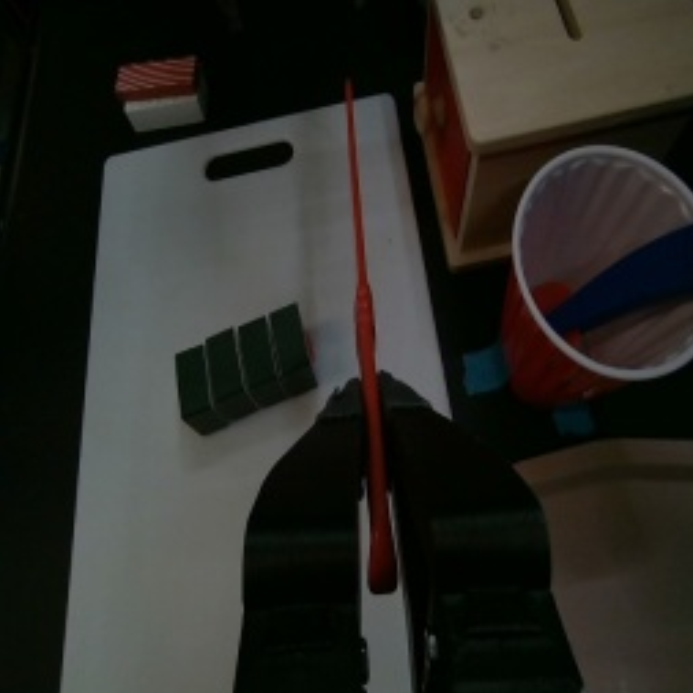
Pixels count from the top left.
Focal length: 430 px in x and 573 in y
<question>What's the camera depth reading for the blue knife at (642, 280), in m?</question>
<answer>~0.225 meters</answer>
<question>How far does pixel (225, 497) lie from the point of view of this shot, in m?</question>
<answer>~0.301 meters</answer>
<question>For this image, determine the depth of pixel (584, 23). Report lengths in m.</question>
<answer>~0.265 meters</answer>
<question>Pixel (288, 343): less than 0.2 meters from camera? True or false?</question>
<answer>false</answer>
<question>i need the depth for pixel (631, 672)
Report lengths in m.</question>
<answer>~0.247 meters</answer>
